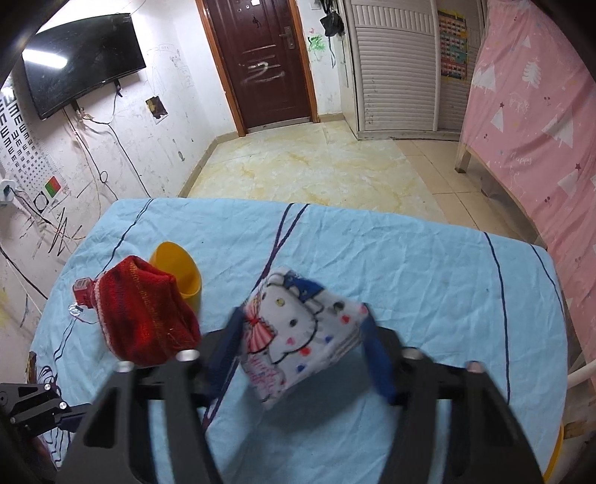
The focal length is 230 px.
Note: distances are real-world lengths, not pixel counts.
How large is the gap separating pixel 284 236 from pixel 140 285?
0.106m

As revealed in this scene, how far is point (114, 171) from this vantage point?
0.892 metres

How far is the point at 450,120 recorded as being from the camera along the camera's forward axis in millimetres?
1548

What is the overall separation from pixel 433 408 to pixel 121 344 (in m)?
0.157

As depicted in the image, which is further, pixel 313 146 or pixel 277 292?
pixel 313 146

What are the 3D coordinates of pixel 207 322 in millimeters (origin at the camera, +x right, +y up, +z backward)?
(-60, -45, -135)

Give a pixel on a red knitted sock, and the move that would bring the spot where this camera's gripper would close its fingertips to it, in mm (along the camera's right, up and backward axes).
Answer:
[149,317], offset (-84, 1, 27)

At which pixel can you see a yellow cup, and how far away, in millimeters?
(178,268), 144 millimeters

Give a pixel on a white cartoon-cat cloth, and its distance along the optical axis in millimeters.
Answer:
[301, 344], 88 millimeters

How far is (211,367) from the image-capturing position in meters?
0.069

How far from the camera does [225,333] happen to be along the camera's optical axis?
0.290ft

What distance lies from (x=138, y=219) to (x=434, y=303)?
31.1 centimetres

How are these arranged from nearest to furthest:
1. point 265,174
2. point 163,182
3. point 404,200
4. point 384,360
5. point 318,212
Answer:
point 384,360 < point 318,212 < point 404,200 < point 163,182 < point 265,174

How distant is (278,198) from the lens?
144.3 cm

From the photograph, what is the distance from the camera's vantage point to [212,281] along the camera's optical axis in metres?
0.154

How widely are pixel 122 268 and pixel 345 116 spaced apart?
7.918 ft

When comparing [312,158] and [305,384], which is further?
[312,158]

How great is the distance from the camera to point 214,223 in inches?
7.57

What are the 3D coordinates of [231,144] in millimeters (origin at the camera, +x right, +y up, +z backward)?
(-742, 1173, -2196)

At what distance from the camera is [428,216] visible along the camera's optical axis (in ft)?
3.765
